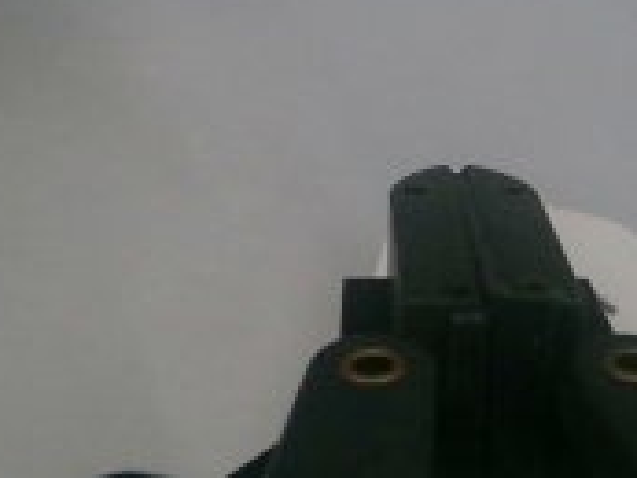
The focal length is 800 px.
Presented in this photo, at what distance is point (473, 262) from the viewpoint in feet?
0.262

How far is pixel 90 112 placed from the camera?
26.0 centimetres

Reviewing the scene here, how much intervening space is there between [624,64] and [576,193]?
0.201ft

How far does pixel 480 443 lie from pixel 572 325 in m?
0.014

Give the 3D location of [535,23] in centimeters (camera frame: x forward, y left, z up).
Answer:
(27.9, -7.8, 7.8)

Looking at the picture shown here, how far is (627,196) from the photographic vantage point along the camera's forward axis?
0.782 feet

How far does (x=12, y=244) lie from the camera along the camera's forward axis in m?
0.233

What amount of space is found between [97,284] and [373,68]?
0.377 feet

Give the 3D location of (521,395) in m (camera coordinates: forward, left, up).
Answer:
(0.075, -0.019, -0.015)

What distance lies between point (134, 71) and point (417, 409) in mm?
226

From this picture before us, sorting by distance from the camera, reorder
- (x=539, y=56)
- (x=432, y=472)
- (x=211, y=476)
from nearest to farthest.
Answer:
(x=432, y=472) → (x=211, y=476) → (x=539, y=56)

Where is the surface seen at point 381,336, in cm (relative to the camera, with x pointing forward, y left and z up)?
(7.5, -0.6, -0.9)

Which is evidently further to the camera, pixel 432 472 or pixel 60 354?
pixel 60 354

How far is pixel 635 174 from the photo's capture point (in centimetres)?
24.3

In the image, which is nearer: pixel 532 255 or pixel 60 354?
pixel 532 255

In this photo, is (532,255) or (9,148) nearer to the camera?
(532,255)

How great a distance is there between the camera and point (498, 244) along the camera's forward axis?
0.082 m

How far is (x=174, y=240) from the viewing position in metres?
0.233

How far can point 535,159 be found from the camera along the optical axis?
24.6 centimetres

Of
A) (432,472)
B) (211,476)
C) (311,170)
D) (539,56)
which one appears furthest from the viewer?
(539,56)

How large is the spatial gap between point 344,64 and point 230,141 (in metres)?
0.050

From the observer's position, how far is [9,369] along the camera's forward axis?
213 mm

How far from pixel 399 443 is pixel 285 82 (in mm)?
215
